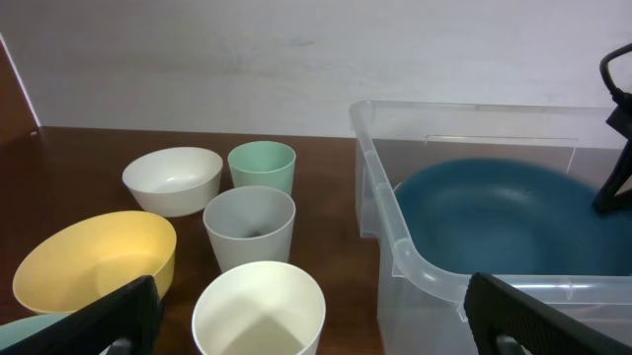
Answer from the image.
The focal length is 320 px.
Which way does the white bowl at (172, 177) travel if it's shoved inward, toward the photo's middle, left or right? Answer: Right.
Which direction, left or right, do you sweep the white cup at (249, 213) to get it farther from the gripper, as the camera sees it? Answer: Left.
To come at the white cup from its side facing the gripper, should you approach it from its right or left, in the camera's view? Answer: Right.
